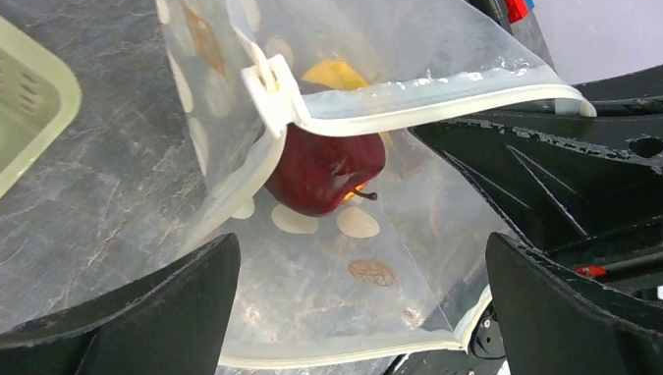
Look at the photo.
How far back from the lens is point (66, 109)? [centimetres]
Roughly 18.8 cm from the viewpoint.
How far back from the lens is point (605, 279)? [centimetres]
Roughly 15.7 cm from the viewpoint.
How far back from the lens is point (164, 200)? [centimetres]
Roughly 28.6 cm from the viewpoint.
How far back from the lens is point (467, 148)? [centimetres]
Roughly 16.2 cm from the viewpoint.
